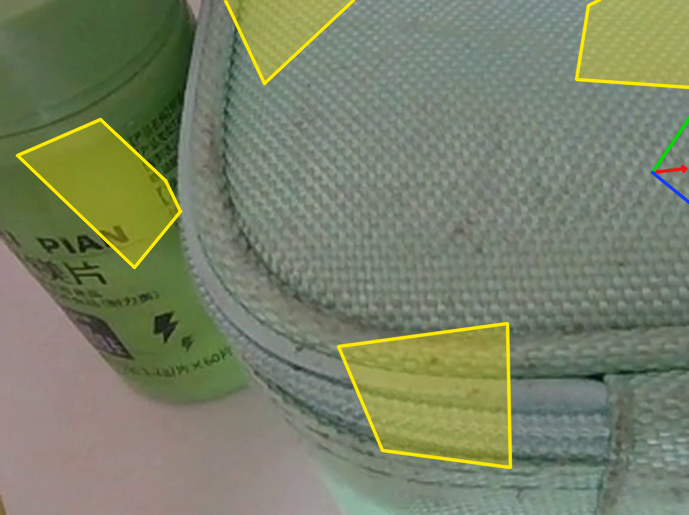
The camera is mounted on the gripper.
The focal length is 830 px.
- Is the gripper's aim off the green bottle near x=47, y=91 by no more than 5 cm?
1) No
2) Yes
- 1) No
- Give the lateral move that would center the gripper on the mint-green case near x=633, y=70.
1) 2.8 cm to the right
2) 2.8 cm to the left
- 1) 2.8 cm to the right
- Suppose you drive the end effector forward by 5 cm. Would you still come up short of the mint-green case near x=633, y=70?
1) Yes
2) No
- 2) No
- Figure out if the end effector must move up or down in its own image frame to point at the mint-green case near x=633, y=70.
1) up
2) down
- 1) up
